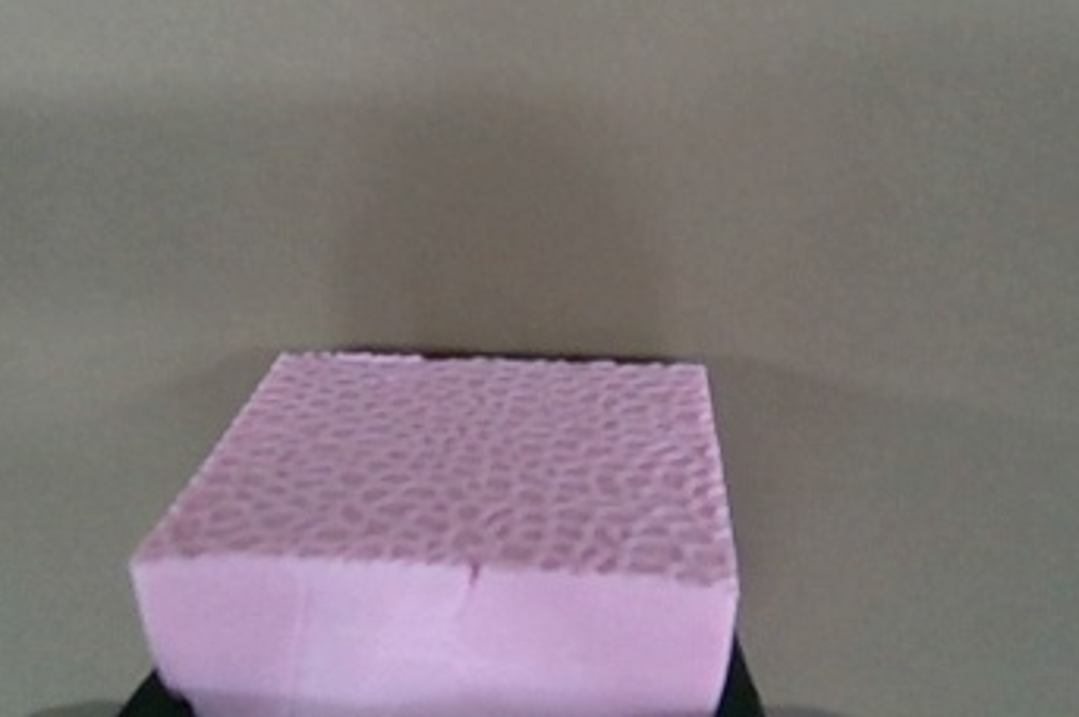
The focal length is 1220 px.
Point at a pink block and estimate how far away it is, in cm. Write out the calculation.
Position in the image: (438, 589)
Edges: (155, 661), (725, 661)
Span in pixels = 725 - 155 = 570 px
True span ≈ 5.7 cm
Distance from the camera = focal length × true span / span in pixels = 1220 × 5.7 / 570 = 12.2 cm
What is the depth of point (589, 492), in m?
0.131
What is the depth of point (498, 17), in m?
0.169
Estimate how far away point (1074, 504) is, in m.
0.183
